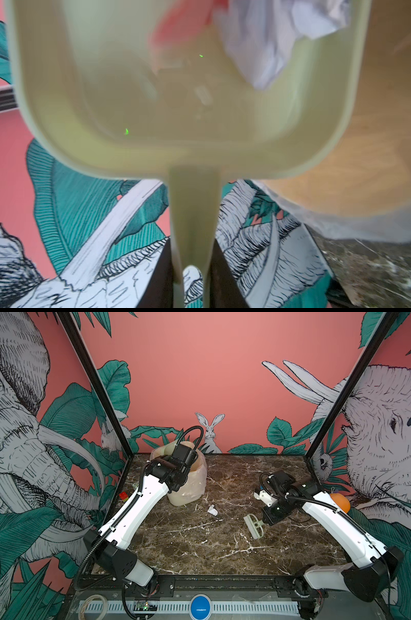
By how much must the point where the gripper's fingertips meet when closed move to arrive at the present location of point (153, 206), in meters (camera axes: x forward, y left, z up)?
(0.311, 0.116, -0.067)

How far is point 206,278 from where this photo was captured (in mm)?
73

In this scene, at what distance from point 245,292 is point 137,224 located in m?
0.287

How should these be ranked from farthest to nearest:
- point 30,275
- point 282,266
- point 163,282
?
point 282,266 > point 30,275 > point 163,282

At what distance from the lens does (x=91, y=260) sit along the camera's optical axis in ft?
1.092

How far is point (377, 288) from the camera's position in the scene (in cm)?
36.1

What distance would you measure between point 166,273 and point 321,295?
58.3 centimetres

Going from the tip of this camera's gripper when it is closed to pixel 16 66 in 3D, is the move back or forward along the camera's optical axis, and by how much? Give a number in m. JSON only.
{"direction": "back", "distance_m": 0.050}

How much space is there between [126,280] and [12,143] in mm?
380

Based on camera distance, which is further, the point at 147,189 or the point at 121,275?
the point at 147,189

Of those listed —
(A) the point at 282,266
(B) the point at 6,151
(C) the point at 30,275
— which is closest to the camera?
(C) the point at 30,275

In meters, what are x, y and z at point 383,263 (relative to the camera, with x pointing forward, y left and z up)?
(0.336, -0.310, -0.178)

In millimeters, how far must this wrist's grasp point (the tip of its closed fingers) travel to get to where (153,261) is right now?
336

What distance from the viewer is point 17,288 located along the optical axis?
0.933ft

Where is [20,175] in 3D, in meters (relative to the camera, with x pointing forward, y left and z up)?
(0.340, 0.397, -0.044)

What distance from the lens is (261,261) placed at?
0.446 m

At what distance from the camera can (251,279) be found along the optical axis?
16.70 inches

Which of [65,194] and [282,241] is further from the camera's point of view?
[282,241]

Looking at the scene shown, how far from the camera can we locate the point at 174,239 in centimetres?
7.4

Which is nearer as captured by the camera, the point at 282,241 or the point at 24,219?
the point at 24,219

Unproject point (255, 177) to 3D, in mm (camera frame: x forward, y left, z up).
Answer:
(71, -19, -9)

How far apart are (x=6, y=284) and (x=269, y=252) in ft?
1.772

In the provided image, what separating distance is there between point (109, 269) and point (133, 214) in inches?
4.07

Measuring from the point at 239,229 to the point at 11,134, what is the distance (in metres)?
0.585

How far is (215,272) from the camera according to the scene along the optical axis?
72mm

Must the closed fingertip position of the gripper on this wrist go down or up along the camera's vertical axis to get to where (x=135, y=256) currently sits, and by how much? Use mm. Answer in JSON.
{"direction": "down", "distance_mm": 154}

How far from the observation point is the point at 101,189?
38.1 centimetres
